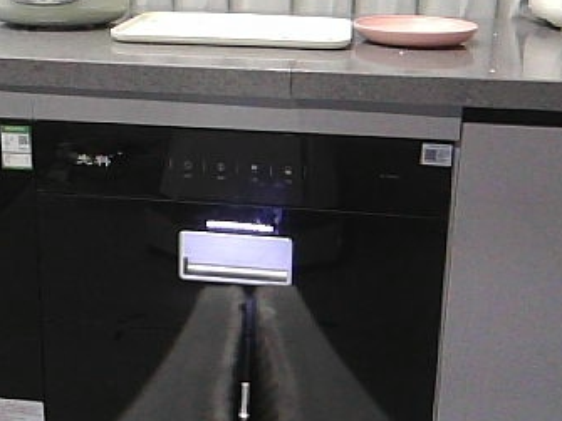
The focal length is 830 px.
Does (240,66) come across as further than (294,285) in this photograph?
No

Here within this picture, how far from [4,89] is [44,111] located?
0.208 feet

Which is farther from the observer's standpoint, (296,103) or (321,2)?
(321,2)

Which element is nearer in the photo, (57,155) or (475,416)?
(57,155)

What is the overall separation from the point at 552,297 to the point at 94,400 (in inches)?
27.67

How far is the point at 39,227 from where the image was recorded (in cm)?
122.4

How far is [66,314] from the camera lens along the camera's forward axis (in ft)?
4.174

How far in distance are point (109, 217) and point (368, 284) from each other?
1.264 feet

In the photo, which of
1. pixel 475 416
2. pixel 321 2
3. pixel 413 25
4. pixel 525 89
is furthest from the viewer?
pixel 321 2

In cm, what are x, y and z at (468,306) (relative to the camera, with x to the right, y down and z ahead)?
(26.3, 13.4, 120.1)

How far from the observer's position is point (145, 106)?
3.738 feet

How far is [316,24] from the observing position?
56.53 inches

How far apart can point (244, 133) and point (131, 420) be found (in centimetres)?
106.9

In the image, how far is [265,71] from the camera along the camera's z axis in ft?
3.594

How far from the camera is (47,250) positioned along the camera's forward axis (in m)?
1.237

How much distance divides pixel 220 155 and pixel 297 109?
128 mm

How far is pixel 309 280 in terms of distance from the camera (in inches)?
47.79

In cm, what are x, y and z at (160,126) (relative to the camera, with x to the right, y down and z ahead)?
(-16.9, -11.6, 115.0)

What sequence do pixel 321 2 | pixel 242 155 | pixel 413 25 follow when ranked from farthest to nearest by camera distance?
1. pixel 321 2
2. pixel 413 25
3. pixel 242 155

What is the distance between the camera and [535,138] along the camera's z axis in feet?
3.622

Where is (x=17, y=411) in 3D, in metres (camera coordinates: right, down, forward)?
(-0.419, 0.319, 1.345)

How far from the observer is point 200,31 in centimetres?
134.8

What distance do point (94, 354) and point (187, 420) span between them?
1260 millimetres
